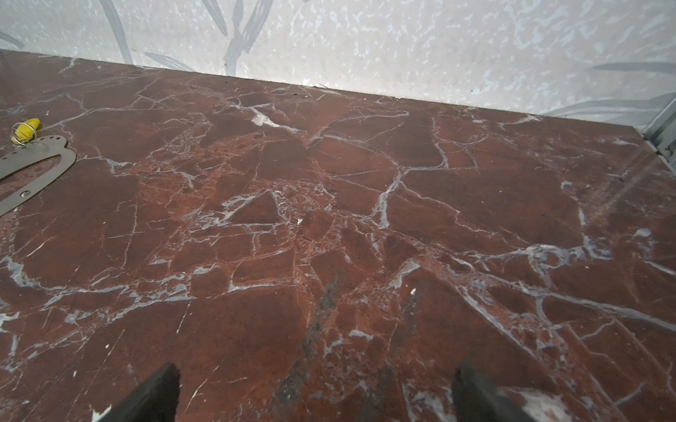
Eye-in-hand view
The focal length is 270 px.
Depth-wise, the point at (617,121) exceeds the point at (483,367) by 23.4 centimetres.
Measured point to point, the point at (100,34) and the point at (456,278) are 65.3 centimetres apart.
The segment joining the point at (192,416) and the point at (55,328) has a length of 11.2 centimetres.
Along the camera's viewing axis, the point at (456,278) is 20.5 centimetres out.
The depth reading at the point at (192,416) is 13.4 centimetres.
